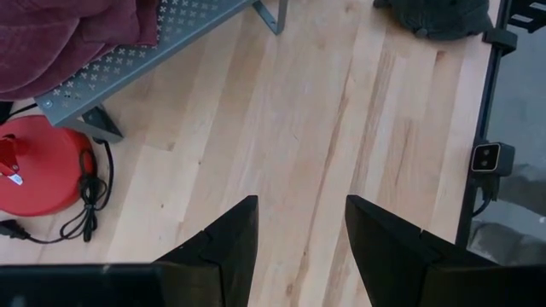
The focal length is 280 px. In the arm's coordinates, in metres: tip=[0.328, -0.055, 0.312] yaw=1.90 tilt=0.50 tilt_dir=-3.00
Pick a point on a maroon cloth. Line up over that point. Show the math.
Maroon cloth: at (60, 33)
Spot straight below the gripper: (262, 198)
Offset right in the image: about -0.191 m
Offset up in the image: about 0.148 m
Image right, in the arm's axes = (cos(yaw), sin(yaw)) = (cos(1.90), sin(1.90)) = (-0.323, 0.946)
Image up, in the arm's axes = (-sin(yaw), cos(yaw)) = (-0.946, -0.323)
Move = offset right * image right + offset up * image up = -0.191 * (-0.323, 0.946) + 0.148 * (-0.946, -0.323) = (-0.078, -0.228) m
Goal = tip + move = (0.328, -0.055) + (-0.078, -0.228) = (0.250, -0.283) m
Length of the move = sqrt((-0.078)^2 + (-0.228)^2) = 0.241 m
Already lined up (within 0.02 m)? 0.241 >= 0.02, so no
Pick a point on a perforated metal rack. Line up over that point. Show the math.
Perforated metal rack: at (188, 17)
Spot straight below the gripper: (262, 198)
Offset right in the image: about -0.092 m
Offset up in the image: about 0.205 m
Image right, in the arm's axes = (cos(yaw), sin(yaw)) = (cos(1.90), sin(1.90)) = (-0.323, 0.946)
Image up, in the arm's axes = (-sin(yaw), cos(yaw)) = (-0.946, -0.323)
Move = offset right * image right + offset up * image up = -0.092 * (-0.323, 0.946) + 0.205 * (-0.946, -0.323) = (-0.164, -0.153) m
Goal = tip + move = (0.328, -0.055) + (-0.164, -0.153) = (0.164, -0.208) m
Length of the move = sqrt((-0.164)^2 + (-0.153)^2) = 0.224 m
Already lined up (within 0.02 m)? 0.224 >= 0.02, so no
